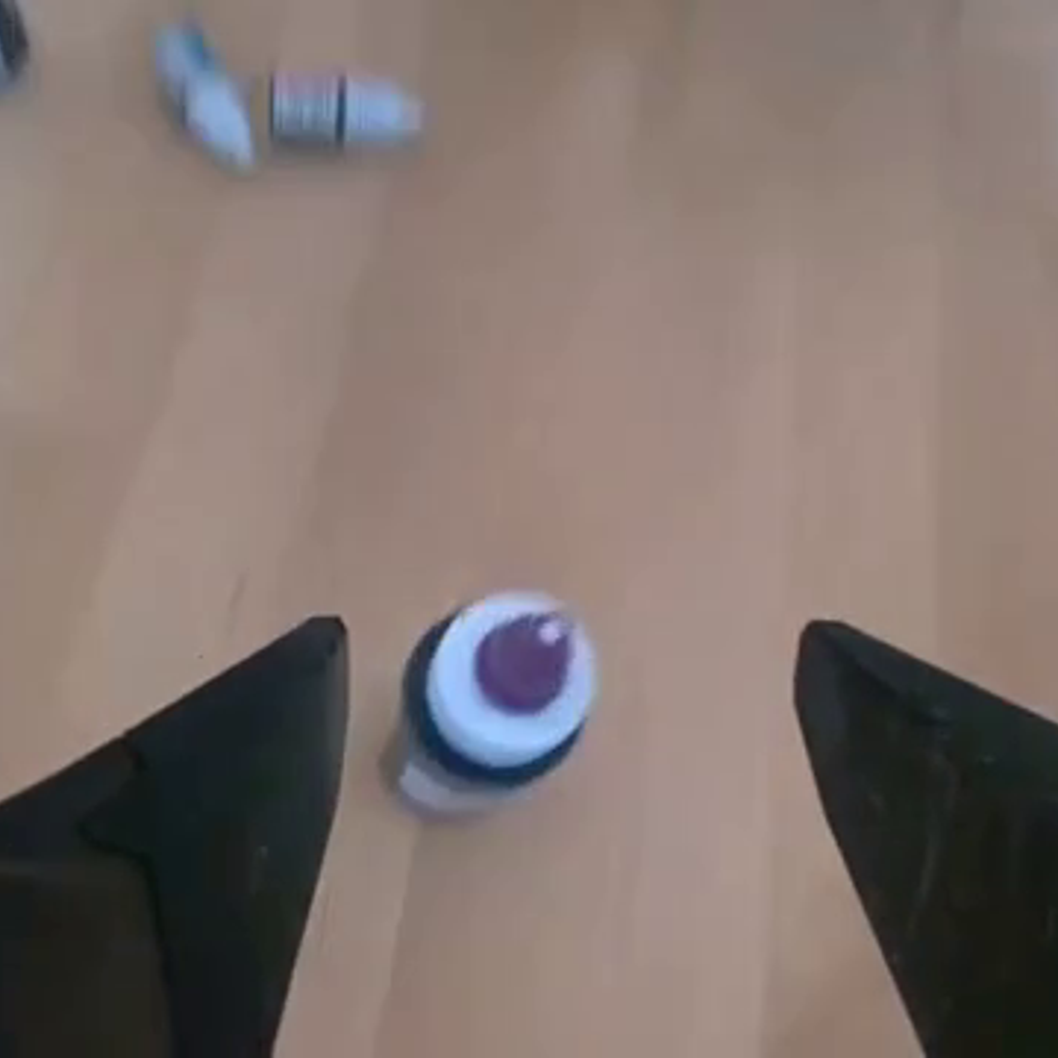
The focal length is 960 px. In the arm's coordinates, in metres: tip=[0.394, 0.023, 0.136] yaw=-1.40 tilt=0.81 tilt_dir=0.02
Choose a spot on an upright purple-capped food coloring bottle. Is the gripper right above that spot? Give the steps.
Upright purple-capped food coloring bottle: pixel (501, 700)
Going straight down, the gripper lands at: (483, 799)
Error right in the picture ≈ 0.000 m
Error up in the picture ≈ 0.013 m
Picture right, in the arm's axes = (cos(yaw), sin(yaw)) = (cos(-1.40), sin(-1.40)) = (0.170, -0.985)
Picture up, in the arm's axes = (-sin(yaw), cos(yaw)) = (0.985, 0.170)
Move = error right × picture right + error up × picture up = 0.000 × (0.170, -0.985) + 0.013 × (0.985, 0.170) = (0.013, 0.002) m
Goal = tip + move = (0.394, 0.023) + (0.013, 0.002) = (0.407, 0.025) m
Length of the move = √(0.013² + 0.002²) = 0.013 m
Lined up (within 0.02 m)? 0.013 < 0.02, so yes
